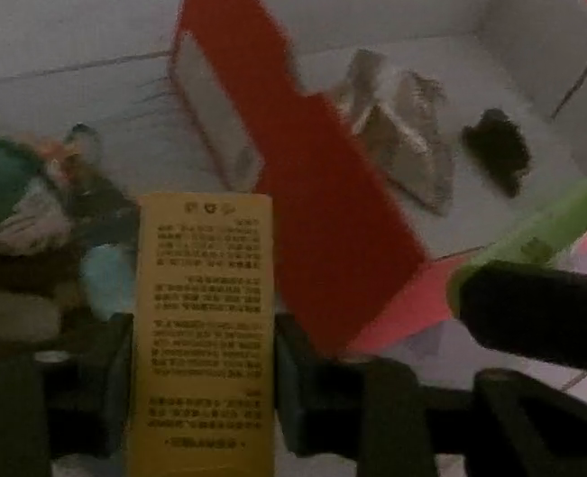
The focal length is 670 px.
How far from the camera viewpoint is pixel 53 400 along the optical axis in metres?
0.094

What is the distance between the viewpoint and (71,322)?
27.5cm

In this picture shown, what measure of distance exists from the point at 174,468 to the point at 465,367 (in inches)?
12.20

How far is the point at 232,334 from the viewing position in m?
0.127

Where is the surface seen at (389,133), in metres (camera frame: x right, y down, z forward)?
(0.054, -0.058, 0.368)

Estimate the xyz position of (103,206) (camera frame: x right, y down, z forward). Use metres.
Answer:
(-0.092, -0.015, 0.316)

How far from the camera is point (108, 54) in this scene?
14.87 inches

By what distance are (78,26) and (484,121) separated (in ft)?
0.870

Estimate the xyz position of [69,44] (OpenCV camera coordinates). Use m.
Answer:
(-0.131, -0.113, 0.366)

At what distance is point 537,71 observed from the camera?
1.479 ft

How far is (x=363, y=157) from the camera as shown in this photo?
0.249 m

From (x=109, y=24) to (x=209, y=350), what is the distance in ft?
1.060

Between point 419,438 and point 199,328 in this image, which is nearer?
point 419,438

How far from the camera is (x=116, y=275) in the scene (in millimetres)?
283

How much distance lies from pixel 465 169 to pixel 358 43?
0.109 meters

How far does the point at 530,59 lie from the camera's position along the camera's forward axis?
452mm

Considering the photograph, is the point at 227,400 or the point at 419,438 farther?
the point at 227,400

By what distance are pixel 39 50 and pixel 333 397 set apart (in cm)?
31.9

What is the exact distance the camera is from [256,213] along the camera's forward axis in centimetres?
13.7

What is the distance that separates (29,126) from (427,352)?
25.7cm
